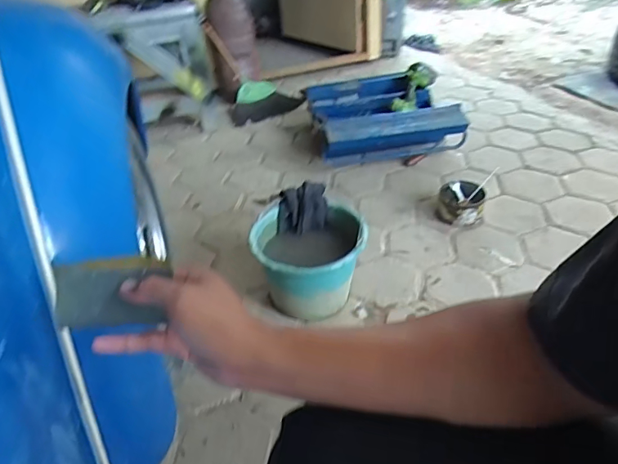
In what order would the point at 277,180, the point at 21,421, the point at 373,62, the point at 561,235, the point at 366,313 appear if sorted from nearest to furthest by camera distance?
1. the point at 21,421
2. the point at 366,313
3. the point at 561,235
4. the point at 277,180
5. the point at 373,62

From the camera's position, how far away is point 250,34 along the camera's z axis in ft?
7.45

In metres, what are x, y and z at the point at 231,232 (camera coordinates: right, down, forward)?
(-0.250, 0.001, 1.493)

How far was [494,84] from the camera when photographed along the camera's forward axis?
2302mm

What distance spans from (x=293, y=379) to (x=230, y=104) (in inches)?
80.76

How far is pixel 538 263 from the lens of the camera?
4.273ft

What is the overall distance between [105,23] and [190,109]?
453 mm

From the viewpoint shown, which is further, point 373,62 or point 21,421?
point 373,62

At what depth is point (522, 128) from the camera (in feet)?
6.25

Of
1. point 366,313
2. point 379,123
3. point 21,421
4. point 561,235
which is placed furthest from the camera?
point 379,123

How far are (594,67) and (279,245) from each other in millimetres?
2135

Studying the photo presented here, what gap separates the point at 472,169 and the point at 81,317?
1.55 metres

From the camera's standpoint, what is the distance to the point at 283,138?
2.01 meters

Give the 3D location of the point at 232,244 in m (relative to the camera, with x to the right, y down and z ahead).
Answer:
(-0.242, 0.040, 1.457)

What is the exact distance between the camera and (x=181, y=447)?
0.93m

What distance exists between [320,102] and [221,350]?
170.3 centimetres

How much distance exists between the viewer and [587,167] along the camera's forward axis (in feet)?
5.32

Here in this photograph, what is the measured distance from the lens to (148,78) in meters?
2.12

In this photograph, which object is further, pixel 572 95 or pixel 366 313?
pixel 572 95

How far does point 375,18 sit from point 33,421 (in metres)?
2.64

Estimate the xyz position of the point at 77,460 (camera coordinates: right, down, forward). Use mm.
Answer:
(-241, 237, 479)

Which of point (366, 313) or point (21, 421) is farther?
point (366, 313)

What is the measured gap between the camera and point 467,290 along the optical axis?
1.23m
